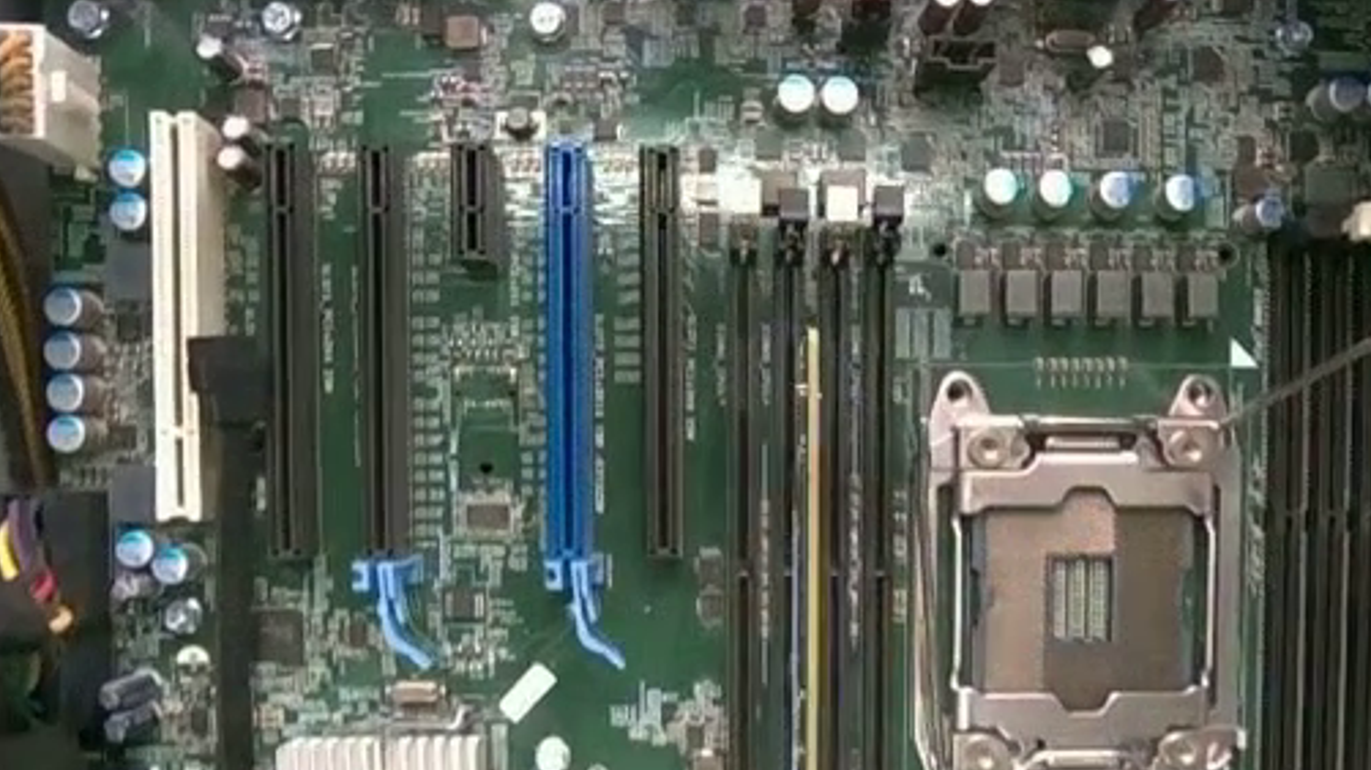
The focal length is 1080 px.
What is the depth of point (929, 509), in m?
0.245
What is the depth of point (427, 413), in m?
0.242
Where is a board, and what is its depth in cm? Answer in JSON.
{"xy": [484, 520], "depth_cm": 24.2}
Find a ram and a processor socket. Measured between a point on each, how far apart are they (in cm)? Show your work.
Ram: at (812, 569), depth: about 24.4 cm
Processor socket: at (1085, 585), depth: about 24.6 cm
Offset in the image plane: about 6.3 cm
Depth offset = 24.6 - 24.4 = 0.2 cm
Straight-line distance = sqrt(offset in the image plane^2 + depth offset^2) = sqrt(6.3^2 + 0.2^2) = 6.3 cm
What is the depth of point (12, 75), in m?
0.209
